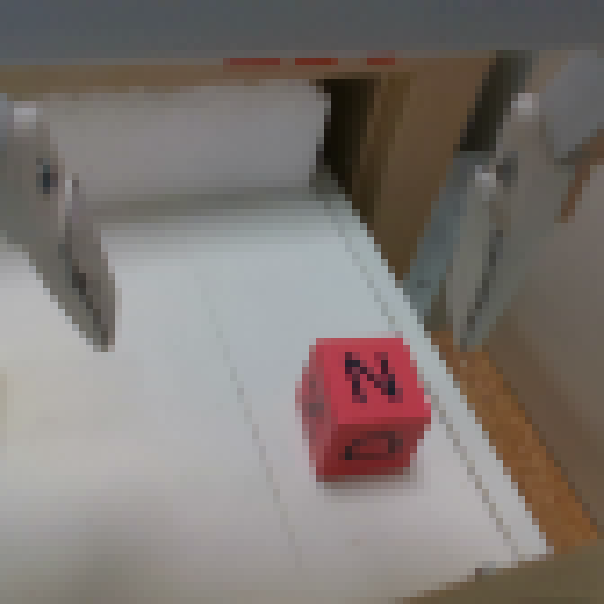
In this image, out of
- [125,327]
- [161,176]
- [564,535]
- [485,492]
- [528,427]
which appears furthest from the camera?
[528,427]

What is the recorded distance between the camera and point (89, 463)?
257 millimetres

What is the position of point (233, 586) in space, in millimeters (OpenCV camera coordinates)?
(-24, 89, 238)

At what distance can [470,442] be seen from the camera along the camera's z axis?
289 millimetres

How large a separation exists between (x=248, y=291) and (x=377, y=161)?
0.105m

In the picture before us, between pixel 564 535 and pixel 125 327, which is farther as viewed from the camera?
pixel 564 535

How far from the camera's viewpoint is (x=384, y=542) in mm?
256

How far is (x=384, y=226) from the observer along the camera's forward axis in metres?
0.403

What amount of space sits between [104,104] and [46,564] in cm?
17.5

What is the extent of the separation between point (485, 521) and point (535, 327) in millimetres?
183

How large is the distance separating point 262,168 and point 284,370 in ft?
0.356

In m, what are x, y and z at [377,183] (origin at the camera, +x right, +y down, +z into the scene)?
(0.034, -0.060, 0.381)

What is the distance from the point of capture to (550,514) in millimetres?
406

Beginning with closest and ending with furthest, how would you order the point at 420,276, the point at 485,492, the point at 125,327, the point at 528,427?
the point at 485,492
the point at 125,327
the point at 528,427
the point at 420,276

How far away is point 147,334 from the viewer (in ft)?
0.973

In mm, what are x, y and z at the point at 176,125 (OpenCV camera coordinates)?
(-56, -75, 322)

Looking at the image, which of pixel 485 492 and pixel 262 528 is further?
pixel 485 492

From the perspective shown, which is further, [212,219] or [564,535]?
[564,535]

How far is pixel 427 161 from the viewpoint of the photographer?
1.241 feet

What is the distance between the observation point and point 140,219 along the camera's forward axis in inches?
13.30

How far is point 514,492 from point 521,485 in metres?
0.149

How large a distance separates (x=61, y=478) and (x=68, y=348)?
5.4 centimetres

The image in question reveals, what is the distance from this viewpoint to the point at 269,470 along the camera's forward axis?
266 mm
